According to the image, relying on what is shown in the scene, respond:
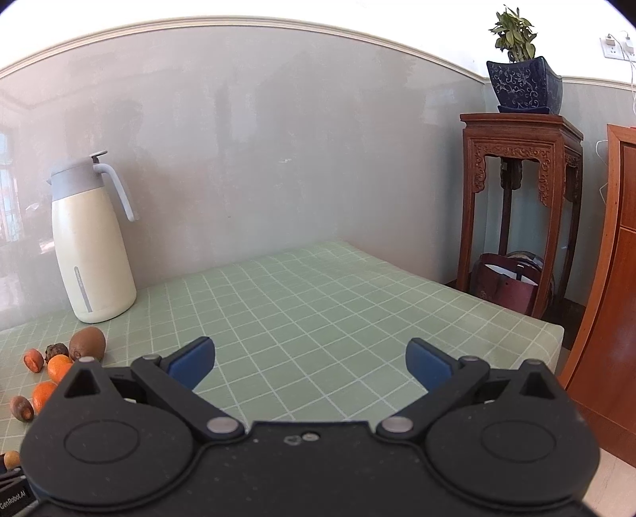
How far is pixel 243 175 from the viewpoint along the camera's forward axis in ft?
1.77

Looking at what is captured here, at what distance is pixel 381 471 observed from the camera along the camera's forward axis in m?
0.04

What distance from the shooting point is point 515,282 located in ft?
1.99

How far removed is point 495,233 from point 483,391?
1.13 m

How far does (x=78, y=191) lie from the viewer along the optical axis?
0.32 m

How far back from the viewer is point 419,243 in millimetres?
830

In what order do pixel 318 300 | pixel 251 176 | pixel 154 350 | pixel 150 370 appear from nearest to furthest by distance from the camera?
pixel 150 370 < pixel 154 350 < pixel 318 300 < pixel 251 176

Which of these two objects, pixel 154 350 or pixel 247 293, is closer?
pixel 154 350

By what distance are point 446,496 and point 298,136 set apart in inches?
24.56

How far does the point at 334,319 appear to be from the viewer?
0.35 m

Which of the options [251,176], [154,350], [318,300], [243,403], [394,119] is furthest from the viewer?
[394,119]

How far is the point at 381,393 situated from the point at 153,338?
0.28 m

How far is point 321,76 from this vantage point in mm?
551

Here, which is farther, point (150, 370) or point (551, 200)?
point (551, 200)

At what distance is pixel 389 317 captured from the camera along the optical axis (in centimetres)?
34.2

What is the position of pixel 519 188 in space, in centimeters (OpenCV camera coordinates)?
(74.3, -29.0, 83.6)

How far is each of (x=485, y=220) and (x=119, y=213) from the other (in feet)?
3.78

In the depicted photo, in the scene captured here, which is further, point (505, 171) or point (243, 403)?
point (505, 171)

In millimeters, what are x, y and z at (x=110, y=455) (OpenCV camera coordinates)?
(-39, 36, 39)

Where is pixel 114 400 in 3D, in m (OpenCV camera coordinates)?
(-0.049, 0.032, 0.056)

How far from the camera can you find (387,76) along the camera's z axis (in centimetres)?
62.9

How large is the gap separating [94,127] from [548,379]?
62.1cm

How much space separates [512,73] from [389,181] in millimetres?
466
